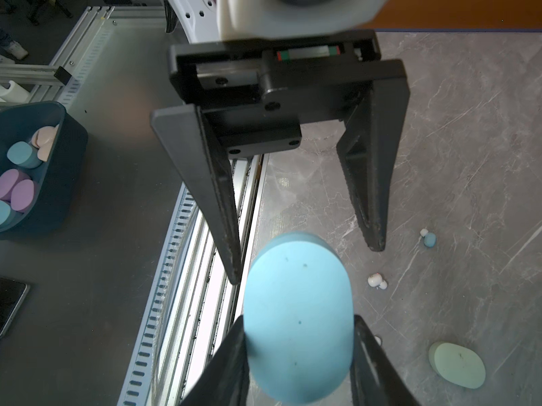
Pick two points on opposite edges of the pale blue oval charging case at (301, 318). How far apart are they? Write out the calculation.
Actual span ≈ 3.8 cm
Opposite edges: (244, 318), (353, 318)
Span in the image = 353 - 244 = 109 px
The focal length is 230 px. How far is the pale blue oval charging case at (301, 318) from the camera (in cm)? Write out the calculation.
Depth = focal length · actual span / span in the image = 230 · 3.8 / 109 = 8.0 cm
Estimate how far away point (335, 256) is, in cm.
8.0
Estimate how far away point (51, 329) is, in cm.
35.2
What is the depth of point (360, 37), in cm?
10.5
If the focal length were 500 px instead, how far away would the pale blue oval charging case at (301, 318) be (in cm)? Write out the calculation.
Depth = focal length · actual span / span in the image = 500 · 3.8 / 109 = 17.4 cm
